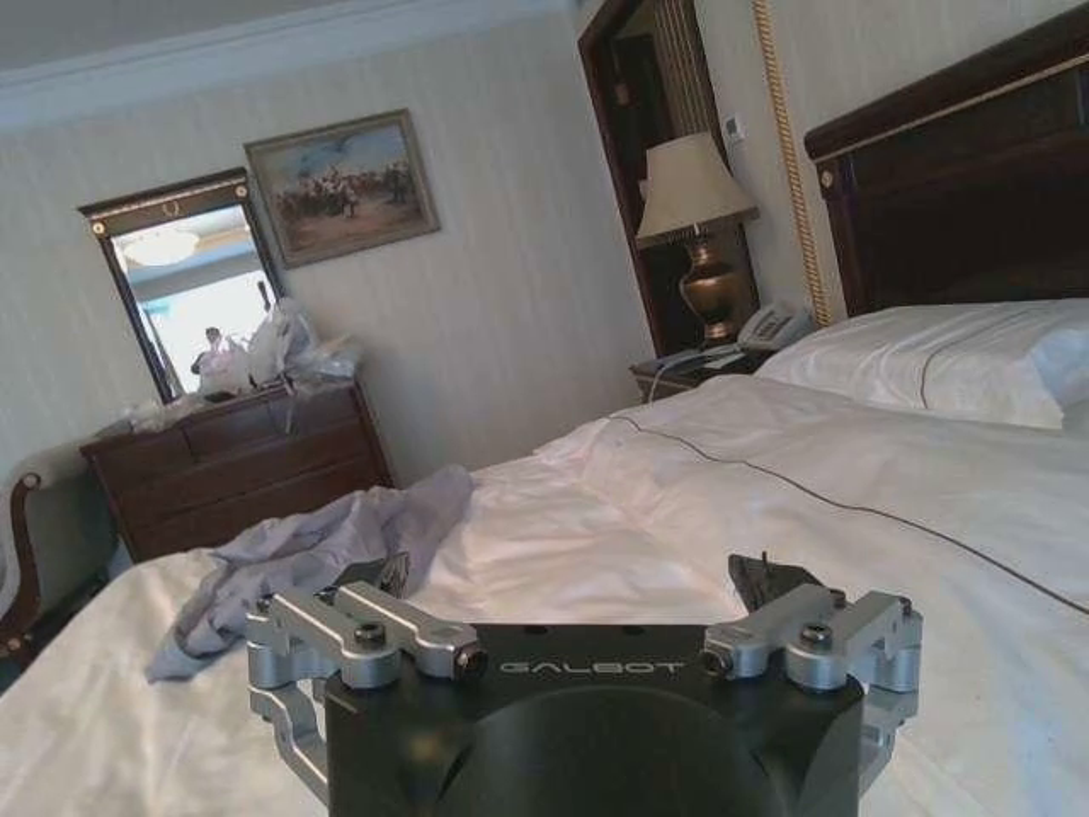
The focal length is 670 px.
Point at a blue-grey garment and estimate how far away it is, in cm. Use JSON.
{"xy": [298, 552], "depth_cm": 105.8}
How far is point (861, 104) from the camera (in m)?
1.751
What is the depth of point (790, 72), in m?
1.977
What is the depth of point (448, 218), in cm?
343.1
